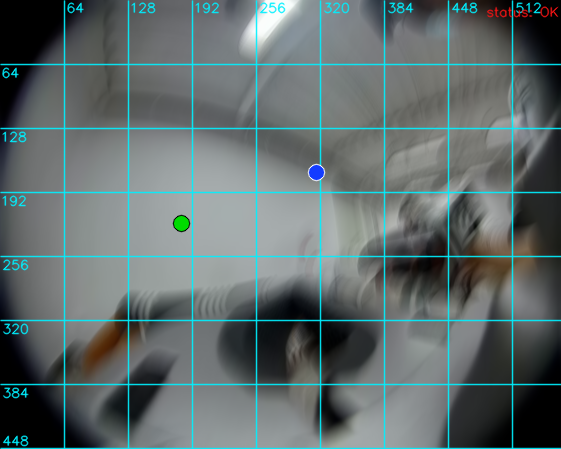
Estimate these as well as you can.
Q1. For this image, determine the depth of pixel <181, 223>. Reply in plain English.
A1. It's about 1.05 metres away.

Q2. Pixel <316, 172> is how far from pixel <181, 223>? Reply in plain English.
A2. About 2.26 metres.

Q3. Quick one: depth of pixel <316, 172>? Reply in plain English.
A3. Estimated at 2.36 metres.

